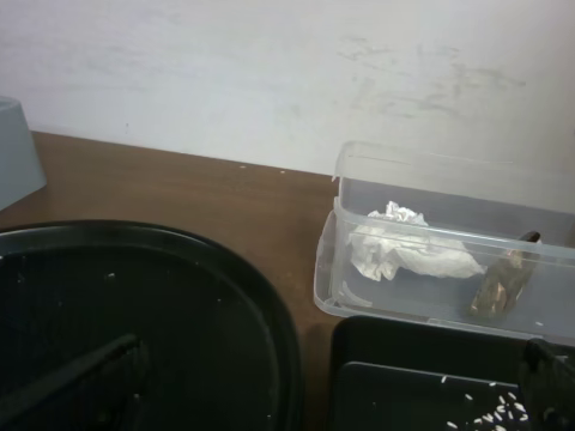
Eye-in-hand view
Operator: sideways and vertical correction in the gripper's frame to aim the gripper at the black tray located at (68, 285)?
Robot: Left by 23.2 centimeters / down by 12.7 centimeters.
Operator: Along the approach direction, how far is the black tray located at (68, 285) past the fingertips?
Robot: 20.9 centimeters.
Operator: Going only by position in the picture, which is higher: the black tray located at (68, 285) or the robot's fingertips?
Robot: The black tray located at (68, 285).
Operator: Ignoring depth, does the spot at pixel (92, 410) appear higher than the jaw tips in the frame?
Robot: No.
